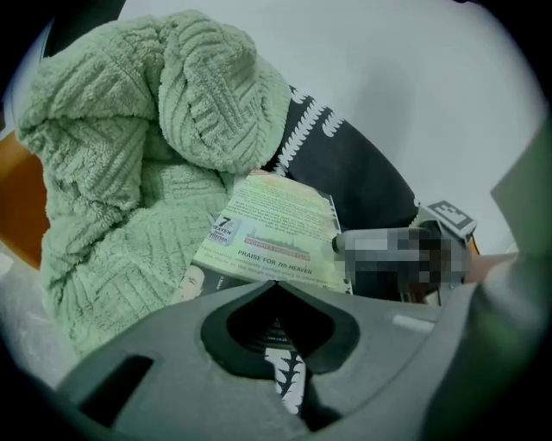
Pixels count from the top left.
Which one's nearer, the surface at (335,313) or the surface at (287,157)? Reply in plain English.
Between the surface at (335,313) and the surface at (287,157), the one that comes first in depth is the surface at (335,313).
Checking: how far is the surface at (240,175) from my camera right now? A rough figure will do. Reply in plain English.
As far as I can tell, the surface at (240,175) is 9 inches from the camera.
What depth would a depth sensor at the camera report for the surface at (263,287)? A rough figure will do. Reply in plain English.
The camera sees the surface at (263,287) at a depth of 4 inches.
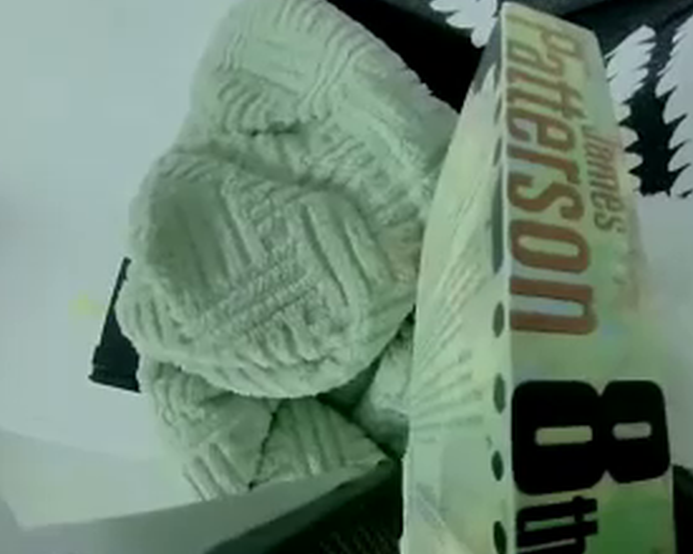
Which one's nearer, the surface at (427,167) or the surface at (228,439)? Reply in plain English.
Between the surface at (427,167) and the surface at (228,439), the one that comes first in depth is the surface at (427,167).
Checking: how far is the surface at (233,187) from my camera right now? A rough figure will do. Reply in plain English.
As far as I can tell, the surface at (233,187) is 11 inches from the camera.
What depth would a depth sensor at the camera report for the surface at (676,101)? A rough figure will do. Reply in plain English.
The camera sees the surface at (676,101) at a depth of 6 inches.
